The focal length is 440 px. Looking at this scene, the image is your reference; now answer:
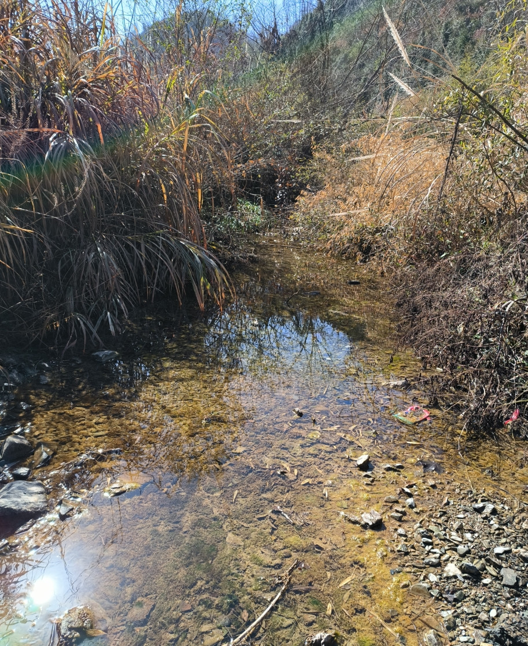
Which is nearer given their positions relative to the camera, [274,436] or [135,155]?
[274,436]

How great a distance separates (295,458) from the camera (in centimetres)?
237

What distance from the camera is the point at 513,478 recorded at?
221 cm

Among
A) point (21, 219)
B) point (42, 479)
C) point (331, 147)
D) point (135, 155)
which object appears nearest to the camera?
point (42, 479)

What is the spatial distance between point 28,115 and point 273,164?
240 inches

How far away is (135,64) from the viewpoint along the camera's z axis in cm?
371

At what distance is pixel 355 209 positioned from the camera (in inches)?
248

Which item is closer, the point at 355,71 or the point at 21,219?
the point at 21,219

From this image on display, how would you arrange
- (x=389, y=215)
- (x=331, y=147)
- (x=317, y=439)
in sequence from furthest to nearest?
(x=331, y=147) > (x=389, y=215) > (x=317, y=439)

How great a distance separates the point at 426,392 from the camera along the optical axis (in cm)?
301

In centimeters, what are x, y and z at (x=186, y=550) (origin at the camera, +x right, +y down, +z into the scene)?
(-32, 94, 180)

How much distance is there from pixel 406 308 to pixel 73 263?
2.97 meters

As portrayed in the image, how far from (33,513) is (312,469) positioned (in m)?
1.33

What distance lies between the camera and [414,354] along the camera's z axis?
3539mm

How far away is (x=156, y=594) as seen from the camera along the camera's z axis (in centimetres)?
162

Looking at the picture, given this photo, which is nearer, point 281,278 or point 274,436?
point 274,436

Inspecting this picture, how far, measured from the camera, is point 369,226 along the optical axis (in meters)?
5.83

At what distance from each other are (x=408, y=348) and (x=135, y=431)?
2.30 metres

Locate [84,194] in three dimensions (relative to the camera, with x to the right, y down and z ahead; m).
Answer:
(-1.40, -1.00, 3.40)

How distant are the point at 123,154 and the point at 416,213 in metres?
2.77

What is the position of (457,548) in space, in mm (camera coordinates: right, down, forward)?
(806, 941, 1821)

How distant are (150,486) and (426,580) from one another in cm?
129

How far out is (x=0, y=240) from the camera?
3027mm
